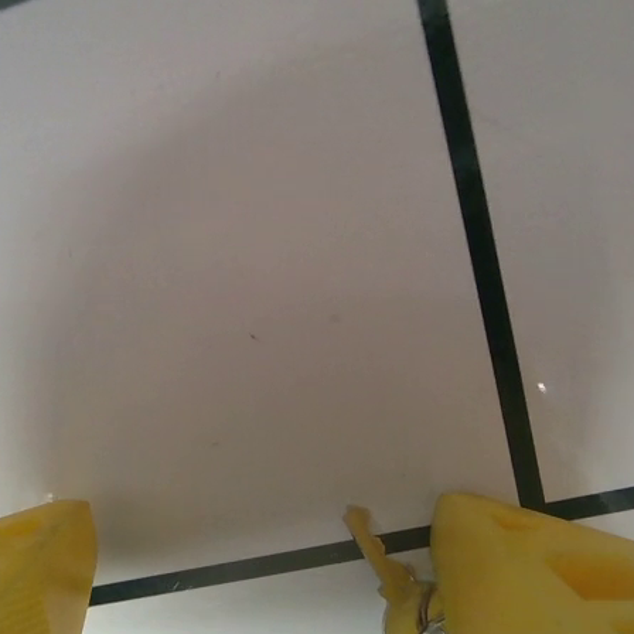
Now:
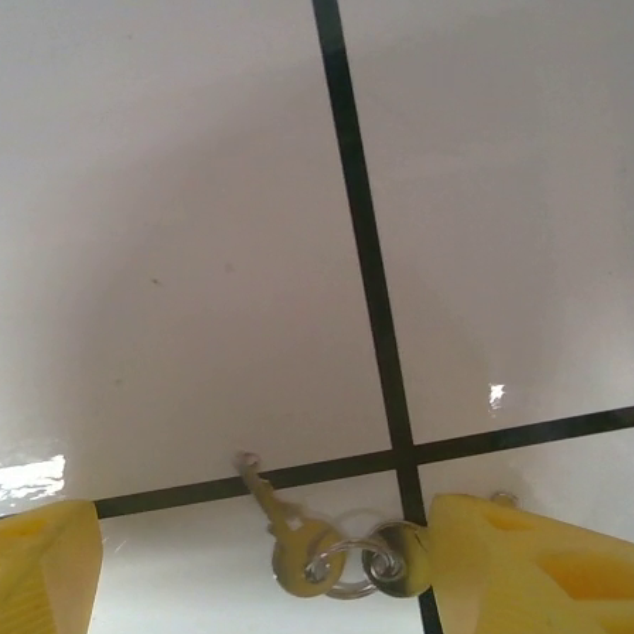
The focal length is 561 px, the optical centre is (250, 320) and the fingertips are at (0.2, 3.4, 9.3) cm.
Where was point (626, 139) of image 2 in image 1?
out of view
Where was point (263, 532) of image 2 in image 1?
[376, 597]
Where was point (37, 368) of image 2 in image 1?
[124, 430]
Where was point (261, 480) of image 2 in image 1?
[372, 538]
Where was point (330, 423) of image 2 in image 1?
[450, 479]
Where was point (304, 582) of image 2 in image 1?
out of view
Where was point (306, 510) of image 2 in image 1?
[423, 572]
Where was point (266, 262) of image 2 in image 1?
[375, 310]
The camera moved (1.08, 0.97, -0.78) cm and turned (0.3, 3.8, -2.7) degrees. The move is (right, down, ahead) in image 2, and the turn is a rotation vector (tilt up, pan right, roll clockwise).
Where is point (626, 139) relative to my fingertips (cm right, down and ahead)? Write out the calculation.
Same point in image 1: out of view, so can't triangulate
Estimated depth ~ 8.8 cm
Right of the camera = (x - centre x) * depth / focal length = (626 - 250) * 8.8 / 561 = 5.9 cm
Down from the camera = (y - centre y) * depth / focal length = (139 - 320) * 8.8 / 561 = -2.8 cm
From the fingertips = (right, down, depth) - fingertips = (5.9, -2.8, 8.8) - (0.2, 3.4, 9.3) = (5.7, -6.2, -0.5) cm
Between the fingers? no
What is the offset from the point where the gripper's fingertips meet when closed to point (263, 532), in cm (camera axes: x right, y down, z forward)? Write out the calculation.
Same point in image 1: (376, 597)
Lens distortion: small
Corrected for the turn = (376, 597) rotated by (-0.3, -3.8, 2.7) degrees = (325, 602)
Shift in y = 602 - 532 = 70 px
Pixels from centre = 602 - 320 = 282 px
Depth = (focal length * move down - pixels from centre * move ahead) / shift = (561 * 0.97 - 282 * (-0.78)) / 70 = (544.17 - (-219.96)) / 70 = 764.13 / 70 = 10.9 cm
Right of the camera = (x - centre x) * depth / focal length = (263 - 250) * 10.9 / 561 = 0.3 cm
Down from the camera = (y - centre y) * depth / focal length = (532 - 320) * 10.9 / 561 = 4.1 cm
From the fingertips = (right, down, depth) - fingertips = (0.3, 4.1, 10.9) - (0.2, 3.4, 9.3) = (0.1, 0.7, 1.6) cm
Between the fingers? maybe
